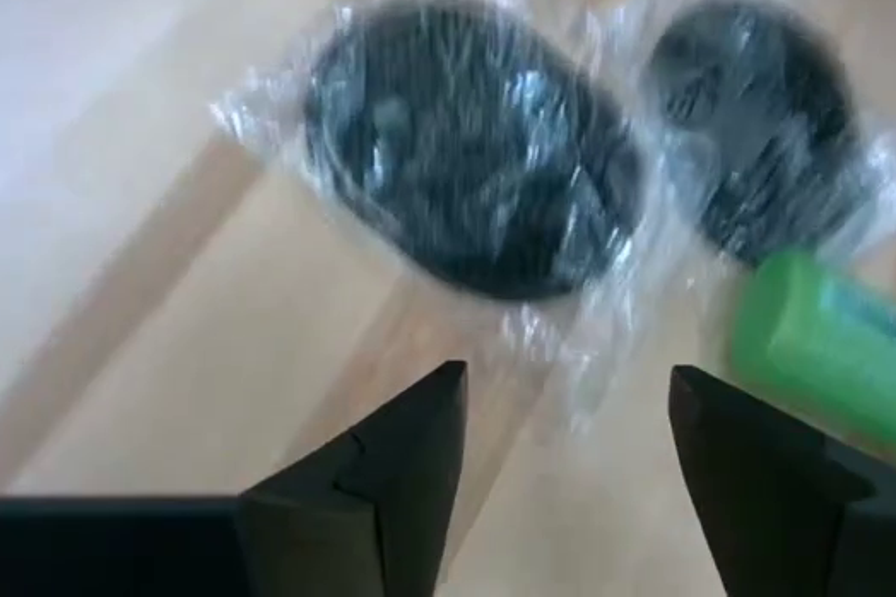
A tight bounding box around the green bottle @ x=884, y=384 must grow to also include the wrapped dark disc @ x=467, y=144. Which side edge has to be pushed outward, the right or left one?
Left
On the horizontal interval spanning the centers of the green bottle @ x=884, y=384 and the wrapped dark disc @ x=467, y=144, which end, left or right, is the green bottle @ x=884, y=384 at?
Right
